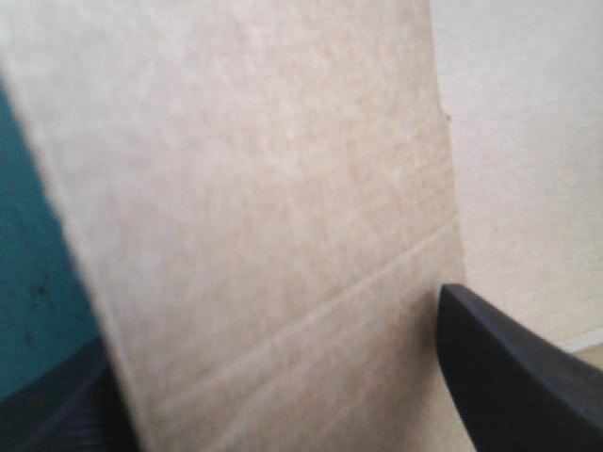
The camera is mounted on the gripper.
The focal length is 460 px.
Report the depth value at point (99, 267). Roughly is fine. Maybe 0.06 m.
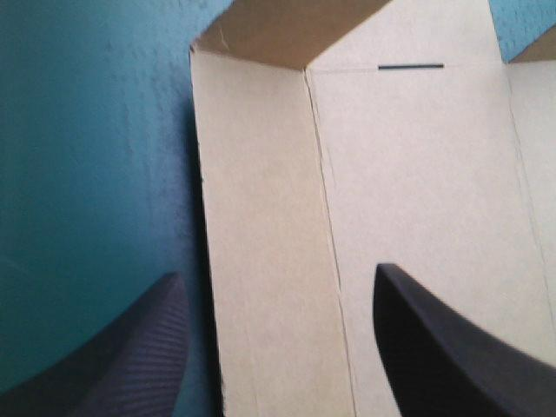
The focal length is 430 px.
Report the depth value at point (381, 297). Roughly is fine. Maybe 0.11 m.
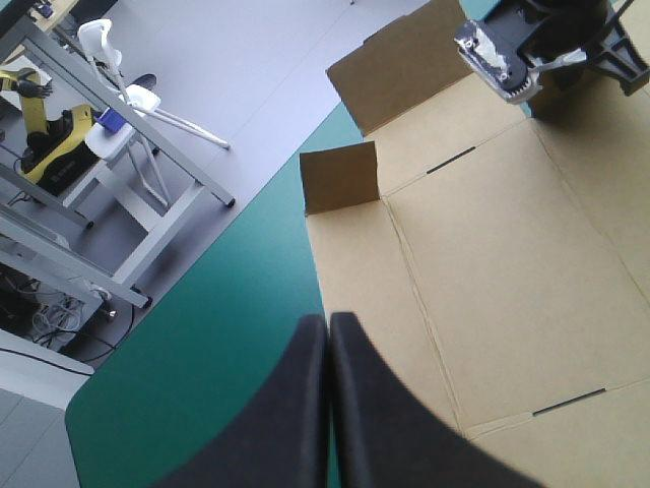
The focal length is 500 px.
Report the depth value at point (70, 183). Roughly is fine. Maybe 3.22 m.
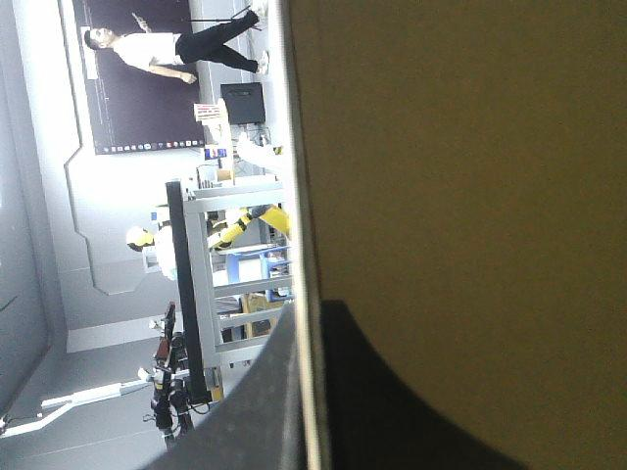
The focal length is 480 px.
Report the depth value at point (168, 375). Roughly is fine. Maybe 1.82 m.
